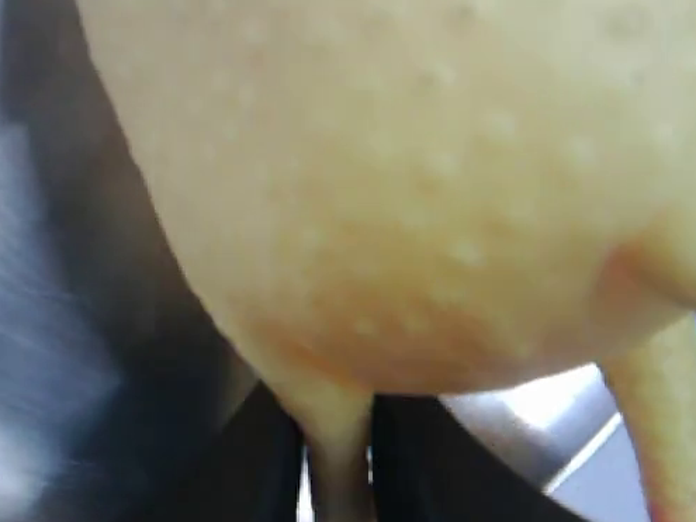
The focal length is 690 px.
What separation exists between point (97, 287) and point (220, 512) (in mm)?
73

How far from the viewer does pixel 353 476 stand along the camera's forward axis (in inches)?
3.98

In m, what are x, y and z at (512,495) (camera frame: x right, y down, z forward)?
(0.018, 0.025, 0.075)

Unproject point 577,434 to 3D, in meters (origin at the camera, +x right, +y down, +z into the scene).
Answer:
(0.059, 0.044, 0.180)

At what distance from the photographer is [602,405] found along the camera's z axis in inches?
7.20

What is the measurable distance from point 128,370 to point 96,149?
43 mm

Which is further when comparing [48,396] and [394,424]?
[48,396]

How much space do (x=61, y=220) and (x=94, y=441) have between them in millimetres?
42

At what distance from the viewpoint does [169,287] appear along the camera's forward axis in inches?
5.34

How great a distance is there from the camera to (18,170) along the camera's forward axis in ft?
0.41

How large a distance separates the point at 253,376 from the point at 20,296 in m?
0.05

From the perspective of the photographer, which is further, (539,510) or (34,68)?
(34,68)

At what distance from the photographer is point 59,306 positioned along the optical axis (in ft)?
0.42

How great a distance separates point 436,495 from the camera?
0.247ft

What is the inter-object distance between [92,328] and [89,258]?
0.044 feet

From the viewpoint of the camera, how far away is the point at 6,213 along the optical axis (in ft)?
0.41

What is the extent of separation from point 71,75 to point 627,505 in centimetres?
17.8

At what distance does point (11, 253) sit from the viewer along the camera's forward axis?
0.12 m

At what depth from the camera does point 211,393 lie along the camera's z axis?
141mm

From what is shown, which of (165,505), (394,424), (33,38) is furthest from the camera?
(33,38)

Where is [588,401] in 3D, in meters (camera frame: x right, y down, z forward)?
(0.062, 0.036, 0.181)

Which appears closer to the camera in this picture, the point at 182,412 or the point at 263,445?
the point at 263,445

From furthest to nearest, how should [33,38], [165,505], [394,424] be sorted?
[33,38], [394,424], [165,505]
